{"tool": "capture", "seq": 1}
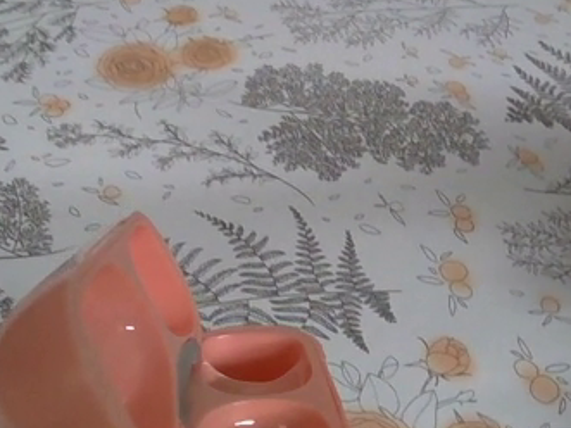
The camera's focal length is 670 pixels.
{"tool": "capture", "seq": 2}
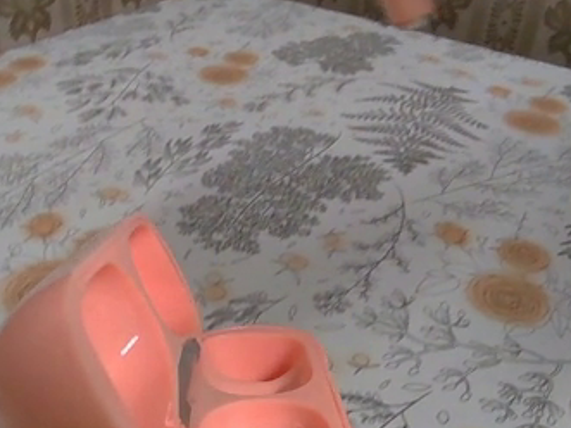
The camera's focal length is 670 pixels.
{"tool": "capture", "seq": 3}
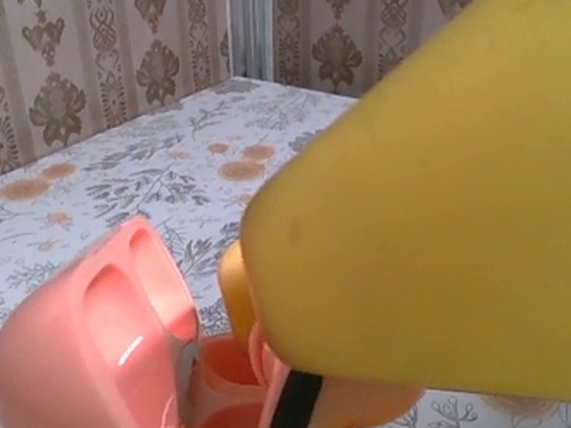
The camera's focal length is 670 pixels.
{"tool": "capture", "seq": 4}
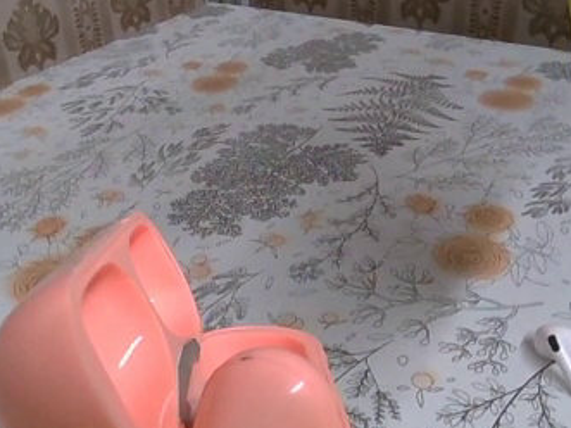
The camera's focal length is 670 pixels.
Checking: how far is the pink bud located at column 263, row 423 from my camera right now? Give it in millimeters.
63 mm
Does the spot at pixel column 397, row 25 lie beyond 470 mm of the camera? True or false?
true
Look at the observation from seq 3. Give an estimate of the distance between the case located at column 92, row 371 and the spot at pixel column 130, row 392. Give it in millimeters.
8 mm
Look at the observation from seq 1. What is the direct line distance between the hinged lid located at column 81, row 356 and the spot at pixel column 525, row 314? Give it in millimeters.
265 mm
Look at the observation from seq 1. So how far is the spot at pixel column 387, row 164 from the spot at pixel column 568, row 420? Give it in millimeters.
143 mm
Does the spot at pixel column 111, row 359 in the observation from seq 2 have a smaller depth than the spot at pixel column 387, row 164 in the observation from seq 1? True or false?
true
